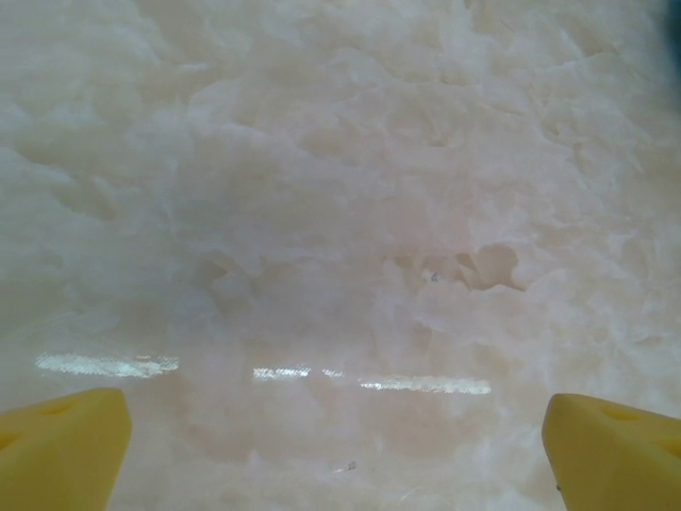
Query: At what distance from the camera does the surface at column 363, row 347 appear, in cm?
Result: It's about 20.4 centimetres away.
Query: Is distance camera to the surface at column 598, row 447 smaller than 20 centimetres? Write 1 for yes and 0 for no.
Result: 1
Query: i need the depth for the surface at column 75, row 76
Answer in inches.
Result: 7.8 inches.
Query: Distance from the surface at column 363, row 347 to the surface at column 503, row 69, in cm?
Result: Just about 19.9 centimetres.
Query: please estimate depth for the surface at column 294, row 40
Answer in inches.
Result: The depth is 9.1 inches.
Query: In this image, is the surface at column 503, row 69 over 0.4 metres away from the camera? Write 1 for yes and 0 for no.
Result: 0
